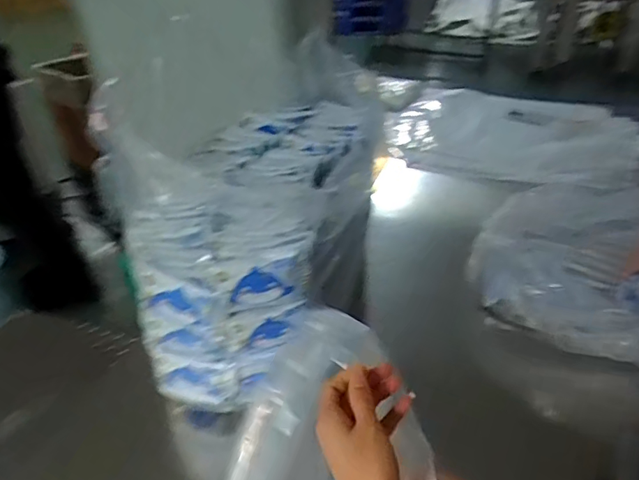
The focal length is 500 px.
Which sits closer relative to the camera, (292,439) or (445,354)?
(292,439)

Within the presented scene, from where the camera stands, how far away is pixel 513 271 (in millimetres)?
881

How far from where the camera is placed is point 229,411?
0.779m

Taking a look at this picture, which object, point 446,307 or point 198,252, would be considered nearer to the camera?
point 198,252

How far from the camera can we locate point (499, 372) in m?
1.033

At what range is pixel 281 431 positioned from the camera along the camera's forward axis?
47.9 centimetres

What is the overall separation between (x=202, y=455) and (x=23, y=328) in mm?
755

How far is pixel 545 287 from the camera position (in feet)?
2.809

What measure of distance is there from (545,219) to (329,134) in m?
0.520

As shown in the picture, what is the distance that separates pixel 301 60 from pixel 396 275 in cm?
49.8

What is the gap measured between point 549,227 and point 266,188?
67.1cm

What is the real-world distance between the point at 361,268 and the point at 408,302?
5.02 inches

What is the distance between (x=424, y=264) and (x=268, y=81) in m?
0.514

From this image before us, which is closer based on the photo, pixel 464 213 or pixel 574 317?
pixel 574 317

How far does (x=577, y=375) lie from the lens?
3.158 feet

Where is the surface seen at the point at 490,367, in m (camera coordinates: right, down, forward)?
(0.353, 0.262, 1.037)

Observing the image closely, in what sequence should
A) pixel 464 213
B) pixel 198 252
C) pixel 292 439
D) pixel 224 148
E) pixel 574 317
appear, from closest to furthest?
pixel 292 439
pixel 198 252
pixel 574 317
pixel 224 148
pixel 464 213

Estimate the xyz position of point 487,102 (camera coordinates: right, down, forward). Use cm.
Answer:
(60.4, -49.1, 180.4)

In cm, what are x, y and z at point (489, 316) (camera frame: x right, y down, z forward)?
(33.9, 15.2, 100.4)

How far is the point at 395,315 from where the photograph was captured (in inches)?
43.90

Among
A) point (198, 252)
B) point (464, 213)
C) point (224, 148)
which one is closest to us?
point (198, 252)

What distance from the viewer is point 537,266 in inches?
35.48

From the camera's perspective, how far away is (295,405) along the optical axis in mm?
484
